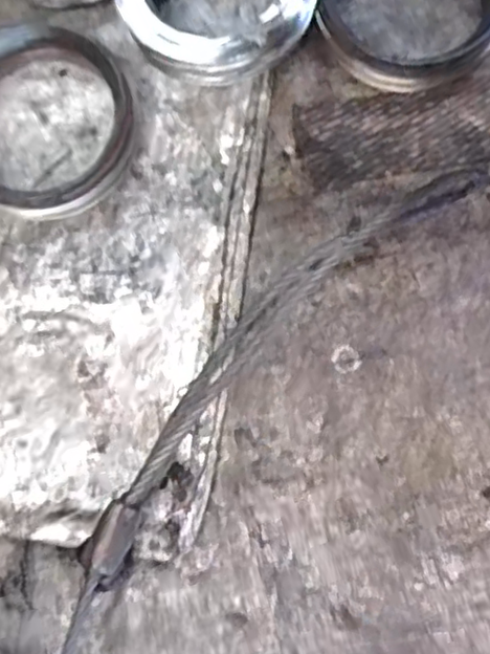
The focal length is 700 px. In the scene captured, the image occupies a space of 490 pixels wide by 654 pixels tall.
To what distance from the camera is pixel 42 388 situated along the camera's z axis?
547 millimetres

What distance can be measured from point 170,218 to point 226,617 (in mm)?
311

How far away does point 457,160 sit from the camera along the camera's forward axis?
55.9 cm

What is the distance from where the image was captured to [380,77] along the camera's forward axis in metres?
0.558

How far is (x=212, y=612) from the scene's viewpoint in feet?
1.661

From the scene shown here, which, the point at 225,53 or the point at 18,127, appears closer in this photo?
the point at 225,53

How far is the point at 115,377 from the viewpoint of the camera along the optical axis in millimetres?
549

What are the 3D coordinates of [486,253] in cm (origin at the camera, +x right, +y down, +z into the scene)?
(19.1, -5.8, 54.7)

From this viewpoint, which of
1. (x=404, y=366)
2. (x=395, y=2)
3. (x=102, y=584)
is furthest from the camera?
(x=395, y=2)

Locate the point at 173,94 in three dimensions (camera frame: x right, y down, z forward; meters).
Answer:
(-0.058, -0.191, 0.589)

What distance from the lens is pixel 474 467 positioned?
0.517m

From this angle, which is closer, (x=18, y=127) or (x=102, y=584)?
(x=102, y=584)

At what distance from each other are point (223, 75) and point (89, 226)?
0.159m

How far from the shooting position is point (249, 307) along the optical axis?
54.7cm

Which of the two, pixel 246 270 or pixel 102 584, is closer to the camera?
pixel 102 584

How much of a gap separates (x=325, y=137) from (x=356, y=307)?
0.467 ft

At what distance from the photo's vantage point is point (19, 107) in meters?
0.604

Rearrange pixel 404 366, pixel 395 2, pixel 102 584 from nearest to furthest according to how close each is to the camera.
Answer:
pixel 102 584, pixel 404 366, pixel 395 2

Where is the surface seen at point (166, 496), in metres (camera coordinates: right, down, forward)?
(-0.057, 0.126, 0.515)

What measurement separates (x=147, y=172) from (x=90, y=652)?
0.372 meters

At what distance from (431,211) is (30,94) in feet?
1.143

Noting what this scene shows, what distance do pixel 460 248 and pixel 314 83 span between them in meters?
0.181

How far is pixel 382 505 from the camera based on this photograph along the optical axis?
51.8 centimetres
